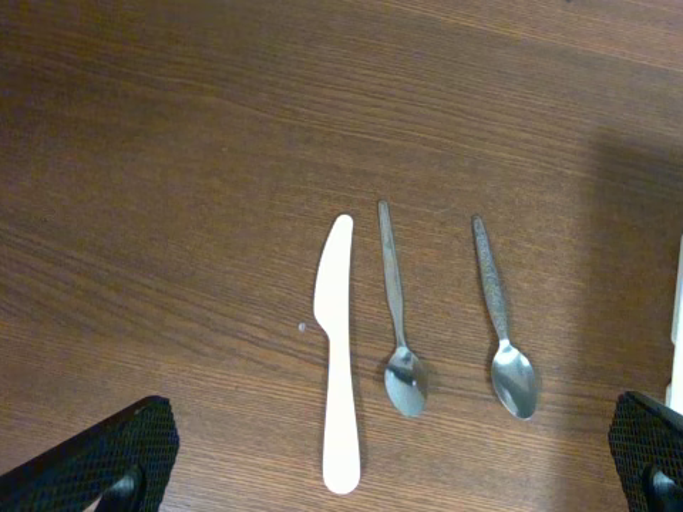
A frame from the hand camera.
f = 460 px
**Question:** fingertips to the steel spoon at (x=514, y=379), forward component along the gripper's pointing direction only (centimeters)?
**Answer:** Approximately 16.2 cm.

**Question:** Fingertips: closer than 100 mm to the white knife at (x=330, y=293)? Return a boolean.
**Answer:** False

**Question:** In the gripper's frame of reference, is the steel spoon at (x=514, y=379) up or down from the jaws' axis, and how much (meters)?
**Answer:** The up/down move of the end effector in its own frame that lines it up with the steel spoon at (x=514, y=379) is 0.129 m down.

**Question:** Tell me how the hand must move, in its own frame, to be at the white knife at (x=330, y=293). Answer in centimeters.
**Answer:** You'd move 4.3 cm to the left, 8.3 cm down and 19.2 cm forward.

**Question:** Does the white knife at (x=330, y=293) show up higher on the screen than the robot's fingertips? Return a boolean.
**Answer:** True.

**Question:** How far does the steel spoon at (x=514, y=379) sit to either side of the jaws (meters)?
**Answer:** 0.076 m to the right, approximately.

